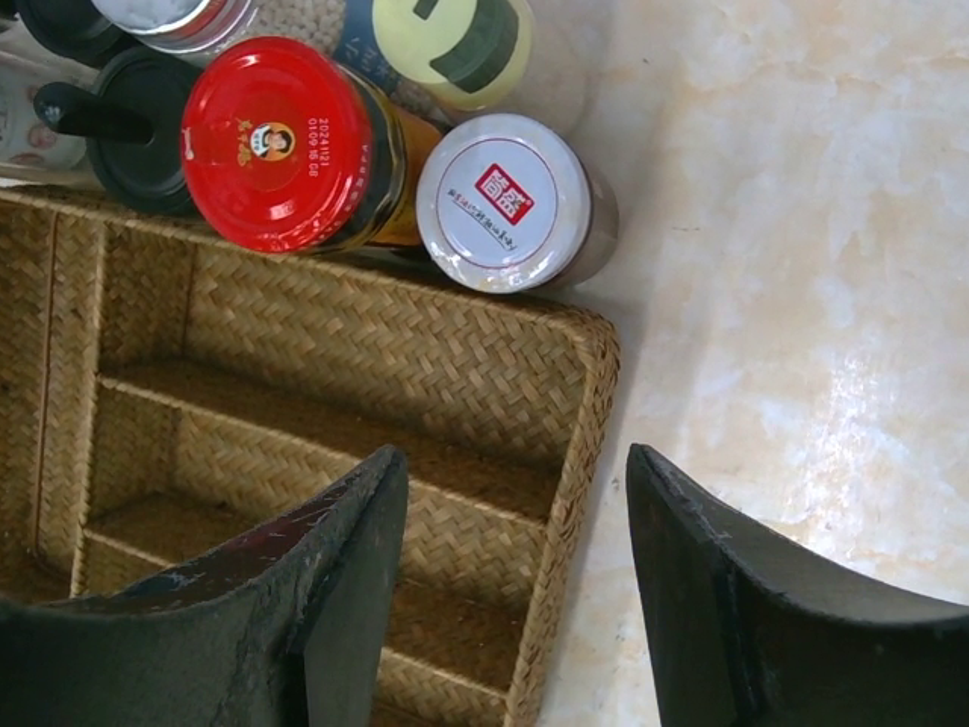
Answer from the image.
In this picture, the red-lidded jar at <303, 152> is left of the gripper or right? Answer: left
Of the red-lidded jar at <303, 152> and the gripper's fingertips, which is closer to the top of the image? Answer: the red-lidded jar at <303, 152>
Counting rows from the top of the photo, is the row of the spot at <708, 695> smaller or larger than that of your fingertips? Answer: larger
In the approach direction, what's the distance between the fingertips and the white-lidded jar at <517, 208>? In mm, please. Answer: 107mm
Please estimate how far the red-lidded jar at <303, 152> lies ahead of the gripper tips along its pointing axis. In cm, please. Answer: 9.9cm
